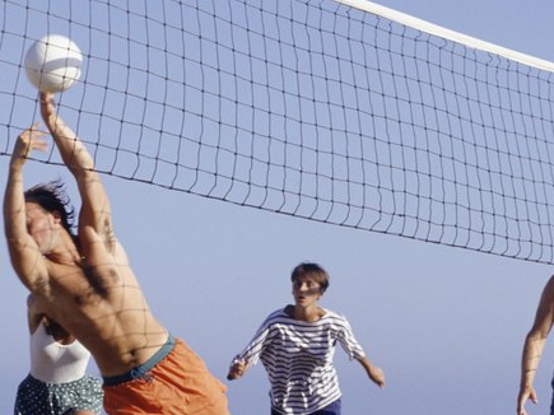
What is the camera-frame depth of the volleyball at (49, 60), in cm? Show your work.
Edge pixels: (23, 64), (83, 64)
True size across the view ≈ 29.9 cm
Apparent size = 83 − 23 = 60 px
Focal length ≈ 1430 px
Distance from the camera = focal length × true size / apparent size = 1430 × 29.9 / 60 = 712.6 cm
